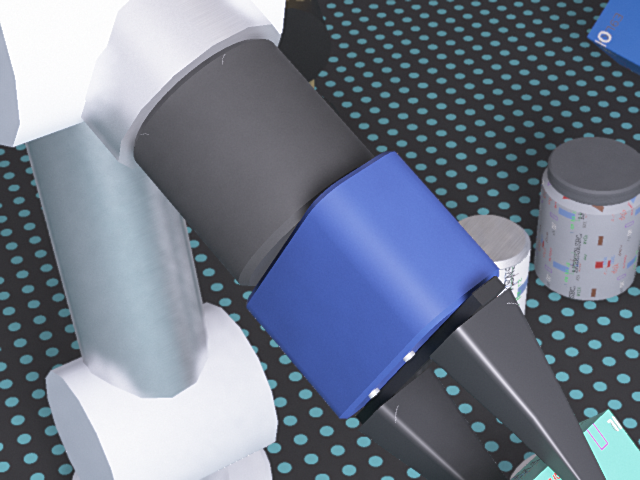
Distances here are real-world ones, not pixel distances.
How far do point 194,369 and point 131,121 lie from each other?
1.267 feet

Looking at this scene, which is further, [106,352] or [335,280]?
[106,352]

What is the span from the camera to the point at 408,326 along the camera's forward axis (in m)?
0.492

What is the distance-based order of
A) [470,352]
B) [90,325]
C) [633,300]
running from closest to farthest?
[470,352] → [90,325] → [633,300]

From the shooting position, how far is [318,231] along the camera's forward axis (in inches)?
19.80

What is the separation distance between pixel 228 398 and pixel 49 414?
240 mm

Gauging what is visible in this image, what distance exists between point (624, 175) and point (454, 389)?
222 mm

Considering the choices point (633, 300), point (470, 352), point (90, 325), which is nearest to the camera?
point (470, 352)

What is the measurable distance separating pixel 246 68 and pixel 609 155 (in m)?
0.665

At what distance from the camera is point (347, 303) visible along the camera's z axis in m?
0.511

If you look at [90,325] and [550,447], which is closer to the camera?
[550,447]

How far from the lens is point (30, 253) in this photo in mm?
1239

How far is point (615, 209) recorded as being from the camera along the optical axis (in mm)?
1106

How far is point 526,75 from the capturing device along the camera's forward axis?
1.451 metres

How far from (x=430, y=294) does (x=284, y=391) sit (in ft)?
2.030

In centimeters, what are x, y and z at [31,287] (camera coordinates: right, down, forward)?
(-25.3, 4.2, 120.2)

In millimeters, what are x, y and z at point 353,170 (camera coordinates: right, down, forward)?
(13, -26, 520)

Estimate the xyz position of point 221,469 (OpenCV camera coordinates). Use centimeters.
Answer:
(-6.8, 15.9, 95.3)

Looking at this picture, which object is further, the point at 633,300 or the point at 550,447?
the point at 633,300

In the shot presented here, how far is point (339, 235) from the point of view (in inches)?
19.56

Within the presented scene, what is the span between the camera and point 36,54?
510 millimetres

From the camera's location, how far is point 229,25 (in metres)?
0.527

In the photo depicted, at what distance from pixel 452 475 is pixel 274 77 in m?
0.170
